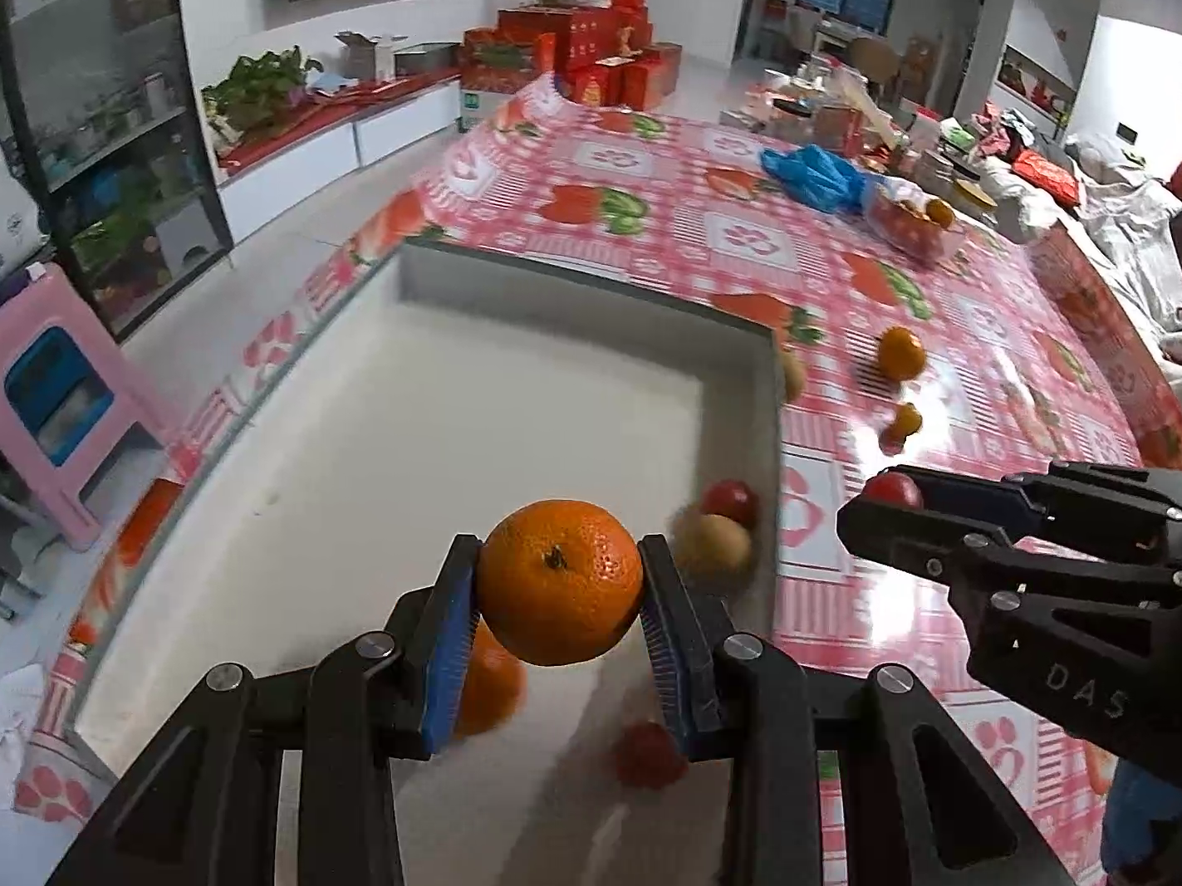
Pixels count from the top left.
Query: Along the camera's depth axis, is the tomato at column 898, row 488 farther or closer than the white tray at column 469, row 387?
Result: closer
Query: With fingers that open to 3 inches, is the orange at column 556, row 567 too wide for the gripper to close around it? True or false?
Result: false
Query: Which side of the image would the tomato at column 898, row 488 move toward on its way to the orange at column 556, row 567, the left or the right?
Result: left
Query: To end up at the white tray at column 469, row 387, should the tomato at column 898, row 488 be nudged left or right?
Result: left
